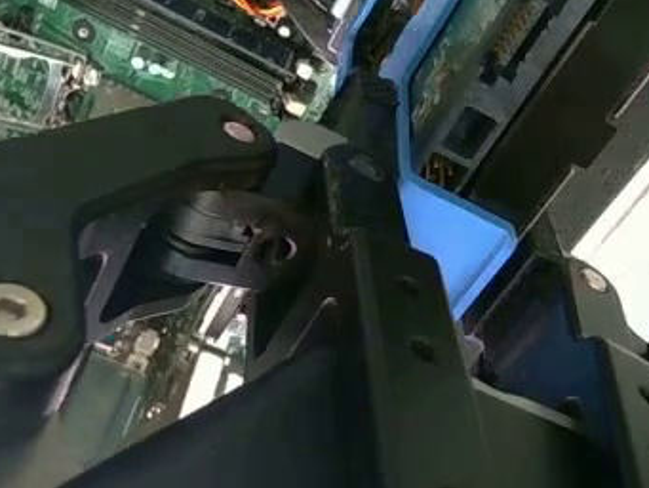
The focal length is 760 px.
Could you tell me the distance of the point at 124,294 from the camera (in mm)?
104

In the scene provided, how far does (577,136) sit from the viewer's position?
0.117 meters

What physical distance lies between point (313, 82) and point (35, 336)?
1.052ft

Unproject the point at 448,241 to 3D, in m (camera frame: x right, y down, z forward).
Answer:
(0.020, -0.001, 0.120)

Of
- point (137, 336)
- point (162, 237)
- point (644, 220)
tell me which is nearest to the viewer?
point (162, 237)

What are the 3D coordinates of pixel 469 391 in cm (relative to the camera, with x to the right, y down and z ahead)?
(1.5, 1.5, 7.8)

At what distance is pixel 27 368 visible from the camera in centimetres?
6.5

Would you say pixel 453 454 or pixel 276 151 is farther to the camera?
pixel 276 151

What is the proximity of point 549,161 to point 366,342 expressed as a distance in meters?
0.059

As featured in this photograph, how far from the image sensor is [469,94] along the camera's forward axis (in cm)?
12.0

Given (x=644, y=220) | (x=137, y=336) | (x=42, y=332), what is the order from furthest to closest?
(x=137, y=336) > (x=644, y=220) > (x=42, y=332)

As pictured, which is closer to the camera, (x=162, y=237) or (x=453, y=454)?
(x=453, y=454)

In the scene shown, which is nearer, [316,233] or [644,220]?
[316,233]

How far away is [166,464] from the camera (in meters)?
0.066

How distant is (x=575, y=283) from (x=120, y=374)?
37.8cm

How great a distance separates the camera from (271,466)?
0.070m

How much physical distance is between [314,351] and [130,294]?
3.2cm

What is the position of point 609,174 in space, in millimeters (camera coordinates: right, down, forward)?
(88, -21, 225)

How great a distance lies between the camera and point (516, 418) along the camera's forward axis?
0.282 feet

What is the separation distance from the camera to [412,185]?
0.116m

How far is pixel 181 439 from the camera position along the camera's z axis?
6.9cm

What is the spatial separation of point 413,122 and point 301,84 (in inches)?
9.62

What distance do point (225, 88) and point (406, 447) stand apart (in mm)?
344
